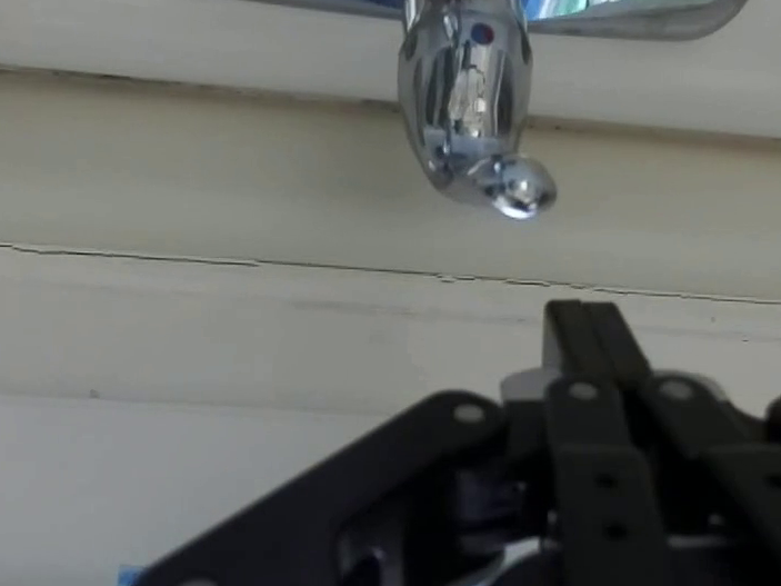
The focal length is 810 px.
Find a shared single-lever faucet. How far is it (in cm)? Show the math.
Position in the image: (463, 58)
Edge pixels: (402, 45), (523, 12)
Apparent size = sqrt((523 - 402)^2 + (45 - 12)^2) = 125 px
Actual size: about 4.3 cm
Depth = focal length * actual size / apparent size = 810 * 4.3 / 125 = 27.9 cm
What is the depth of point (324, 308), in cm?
36.4
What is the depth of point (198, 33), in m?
0.372
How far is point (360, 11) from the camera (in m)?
0.360
